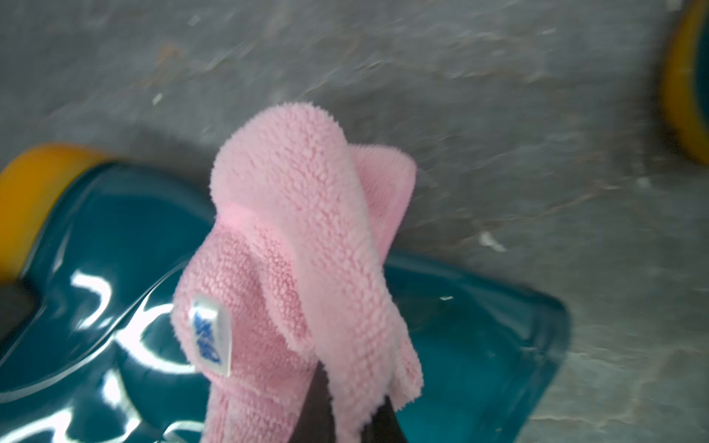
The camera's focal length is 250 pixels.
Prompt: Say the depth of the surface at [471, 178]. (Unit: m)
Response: 0.15 m

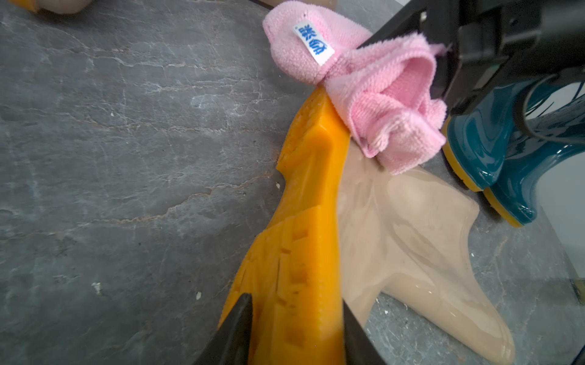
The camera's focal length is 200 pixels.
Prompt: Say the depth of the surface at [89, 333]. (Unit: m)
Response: 0.10 m

